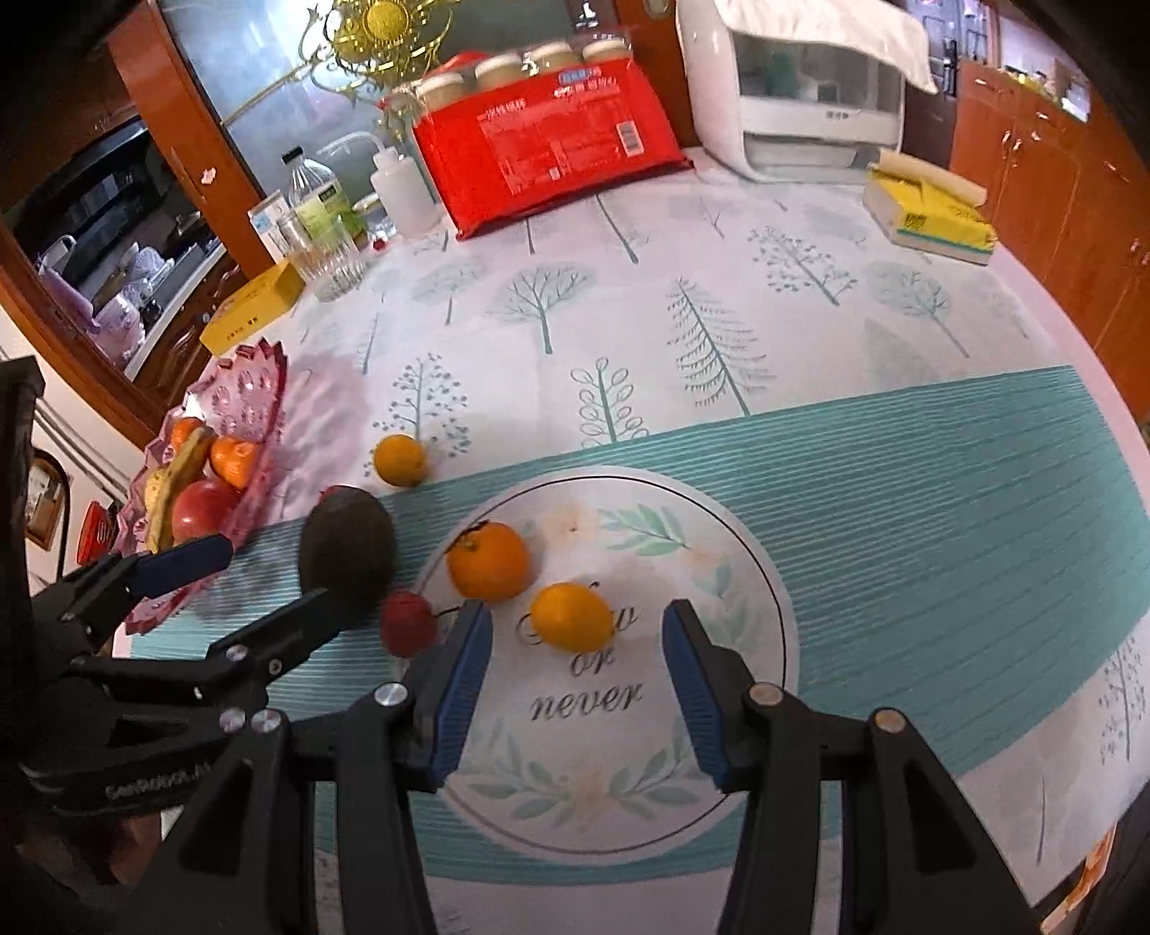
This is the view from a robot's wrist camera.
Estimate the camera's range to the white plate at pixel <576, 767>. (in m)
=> 0.173 m.
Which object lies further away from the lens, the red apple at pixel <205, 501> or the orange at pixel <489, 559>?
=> The red apple.
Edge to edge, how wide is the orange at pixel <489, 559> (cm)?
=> 4.0 cm.
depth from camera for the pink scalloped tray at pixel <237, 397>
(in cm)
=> 32.9 cm.
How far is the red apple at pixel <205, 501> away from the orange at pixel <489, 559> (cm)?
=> 23.7 cm.
